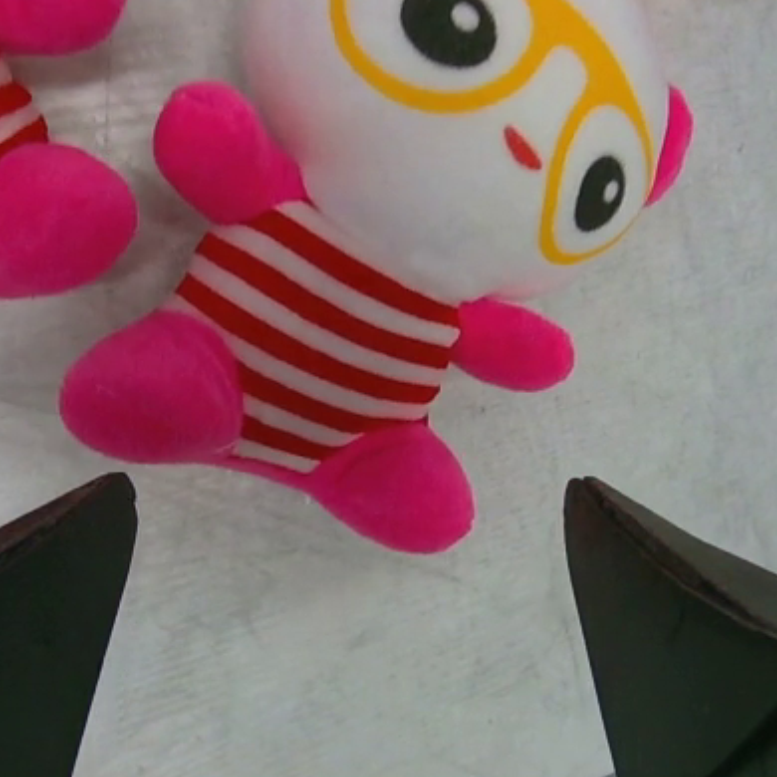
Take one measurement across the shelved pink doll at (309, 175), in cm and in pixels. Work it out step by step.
Actual span: about 10.9 cm
Edges: (170, 99), (530, 296)
Span in the image = sqrt((530 - 170)^2 + (296 - 99)^2) = 410 px
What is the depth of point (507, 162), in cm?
18.3
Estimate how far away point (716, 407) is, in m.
0.330
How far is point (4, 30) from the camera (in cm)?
17.1
